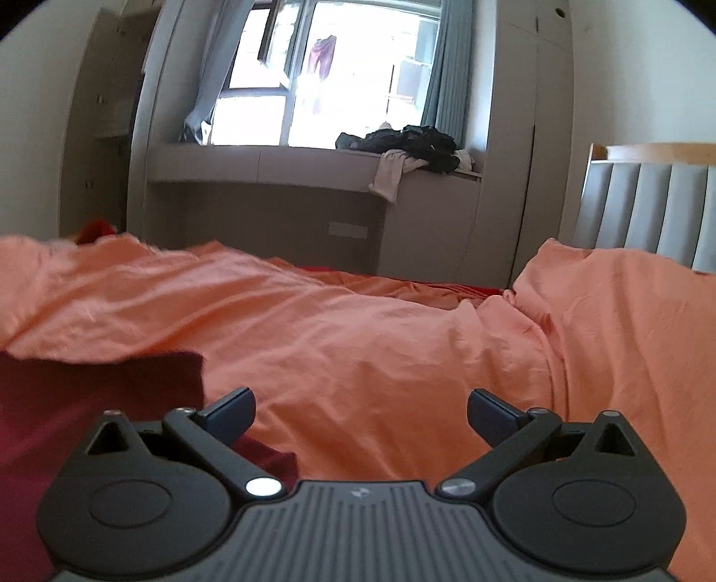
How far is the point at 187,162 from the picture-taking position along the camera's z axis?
1461 mm

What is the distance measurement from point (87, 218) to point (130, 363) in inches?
85.94

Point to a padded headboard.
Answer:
(648, 206)

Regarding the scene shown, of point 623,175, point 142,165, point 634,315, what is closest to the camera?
point 634,315

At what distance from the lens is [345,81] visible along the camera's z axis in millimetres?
2120

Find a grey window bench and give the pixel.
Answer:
[278,165]

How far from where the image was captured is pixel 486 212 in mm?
1599

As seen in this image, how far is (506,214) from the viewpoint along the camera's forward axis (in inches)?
63.13

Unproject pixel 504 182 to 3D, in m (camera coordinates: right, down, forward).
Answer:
(0.749, -0.701, 1.549)

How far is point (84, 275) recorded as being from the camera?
0.455 m

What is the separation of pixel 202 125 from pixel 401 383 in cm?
209.5

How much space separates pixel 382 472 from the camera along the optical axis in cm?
19.7

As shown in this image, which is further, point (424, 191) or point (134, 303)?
point (424, 191)

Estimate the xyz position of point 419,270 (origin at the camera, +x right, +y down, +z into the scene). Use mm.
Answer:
(294, -232, 1688)

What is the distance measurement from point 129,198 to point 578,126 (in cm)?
249.0

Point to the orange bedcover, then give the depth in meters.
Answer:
(402,340), 0.330 meters

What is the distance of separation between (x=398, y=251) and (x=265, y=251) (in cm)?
94.8

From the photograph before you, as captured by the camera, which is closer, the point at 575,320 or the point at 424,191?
the point at 575,320

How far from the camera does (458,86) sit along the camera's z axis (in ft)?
5.700

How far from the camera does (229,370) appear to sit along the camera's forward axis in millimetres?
279
